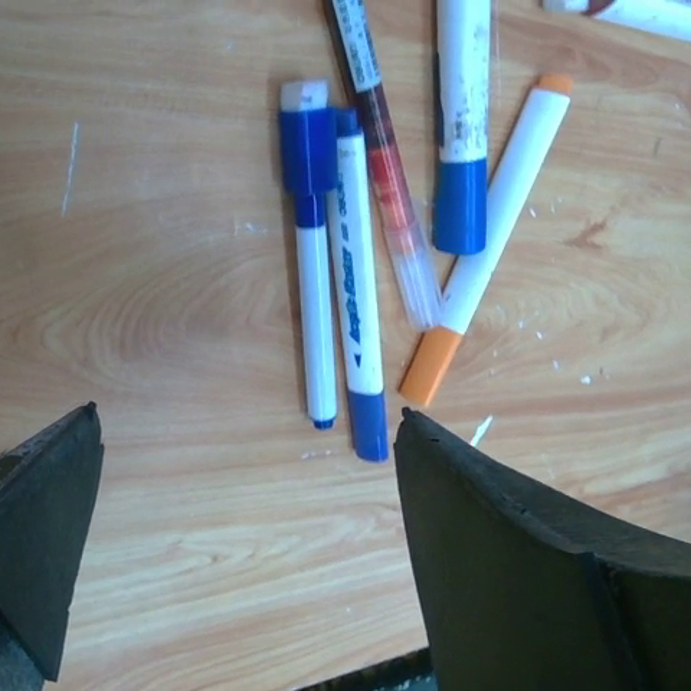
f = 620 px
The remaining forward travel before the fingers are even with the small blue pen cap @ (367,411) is 1.6 inches.
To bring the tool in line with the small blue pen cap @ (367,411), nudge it right.
